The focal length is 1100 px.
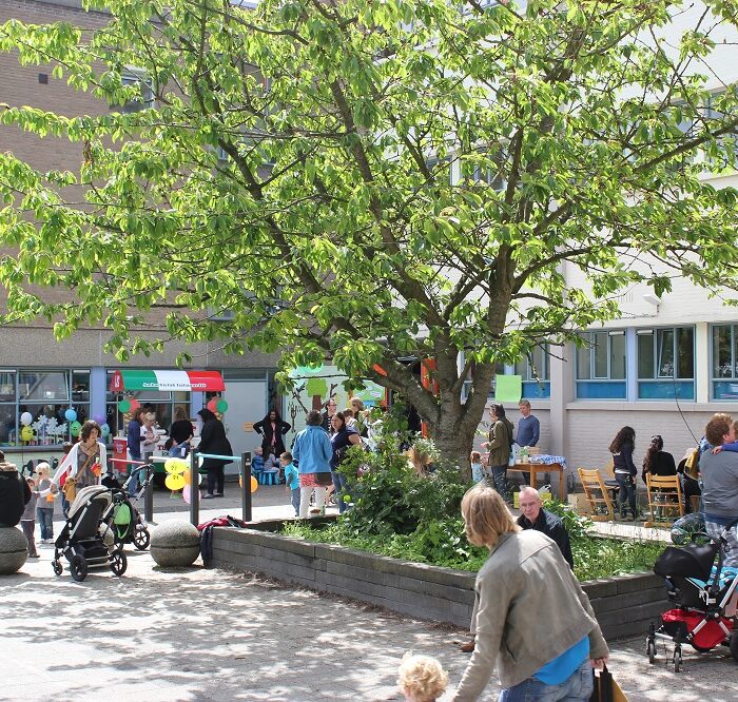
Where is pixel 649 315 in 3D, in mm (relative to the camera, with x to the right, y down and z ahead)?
(5339, -671, 20891)

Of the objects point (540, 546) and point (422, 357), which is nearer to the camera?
point (540, 546)

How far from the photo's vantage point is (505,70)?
39.2 feet

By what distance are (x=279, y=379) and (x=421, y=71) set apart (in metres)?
3.60

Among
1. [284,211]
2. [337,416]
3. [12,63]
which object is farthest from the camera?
[12,63]

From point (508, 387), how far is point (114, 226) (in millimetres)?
12539

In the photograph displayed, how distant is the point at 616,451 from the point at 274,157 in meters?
8.41

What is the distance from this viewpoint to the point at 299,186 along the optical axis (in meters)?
12.8

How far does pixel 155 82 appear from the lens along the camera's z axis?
37.7 ft

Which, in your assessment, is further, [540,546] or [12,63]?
[12,63]

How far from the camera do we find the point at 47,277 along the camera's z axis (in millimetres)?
10305

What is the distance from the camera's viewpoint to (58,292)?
27734 mm

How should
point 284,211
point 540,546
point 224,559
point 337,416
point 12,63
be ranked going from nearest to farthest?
point 540,546 < point 284,211 < point 224,559 < point 337,416 < point 12,63

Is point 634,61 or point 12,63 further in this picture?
point 12,63

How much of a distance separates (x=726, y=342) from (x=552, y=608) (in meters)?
16.2

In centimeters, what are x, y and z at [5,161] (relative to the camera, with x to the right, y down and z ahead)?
(-375, -195, 1134)

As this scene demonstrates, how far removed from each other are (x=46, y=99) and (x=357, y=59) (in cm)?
1904

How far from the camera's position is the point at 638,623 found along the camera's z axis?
969 centimetres

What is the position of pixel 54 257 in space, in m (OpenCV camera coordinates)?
(-3.07, -0.91, 10.71)

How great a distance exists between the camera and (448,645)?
9.15m

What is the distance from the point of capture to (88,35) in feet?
85.6

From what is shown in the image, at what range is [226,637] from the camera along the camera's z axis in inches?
380

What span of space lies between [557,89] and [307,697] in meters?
6.41
